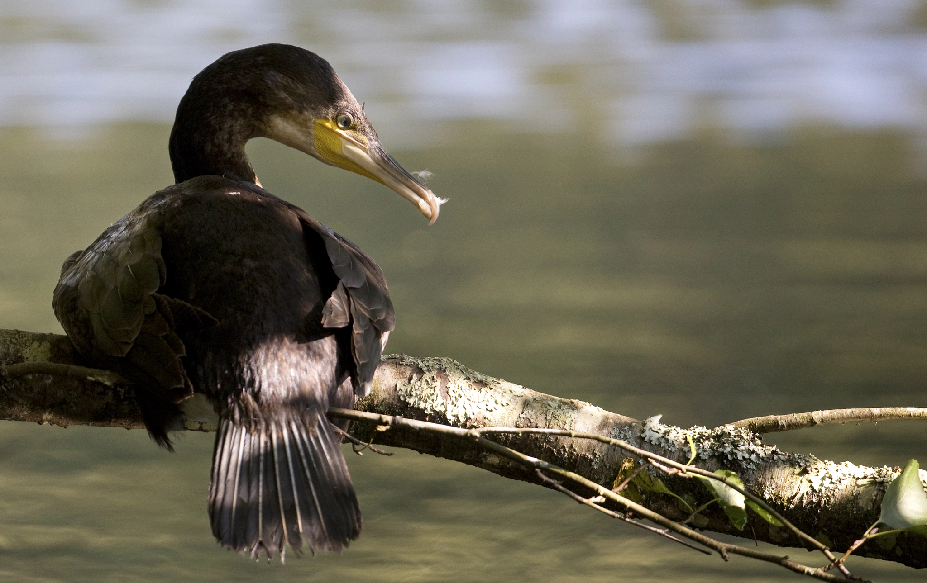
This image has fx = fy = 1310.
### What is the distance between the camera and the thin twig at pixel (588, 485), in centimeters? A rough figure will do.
Estimated at 78 centimetres.

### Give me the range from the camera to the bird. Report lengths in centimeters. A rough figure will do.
It's about 91 centimetres away.

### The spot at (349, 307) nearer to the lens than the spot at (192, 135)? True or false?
true

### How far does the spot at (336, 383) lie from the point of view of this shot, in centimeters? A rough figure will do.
The spot at (336, 383) sits about 93 centimetres away.

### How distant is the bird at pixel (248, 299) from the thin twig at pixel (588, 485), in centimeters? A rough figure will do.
I get 28 centimetres.

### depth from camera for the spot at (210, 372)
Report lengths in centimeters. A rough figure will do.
I'd say 90 centimetres.

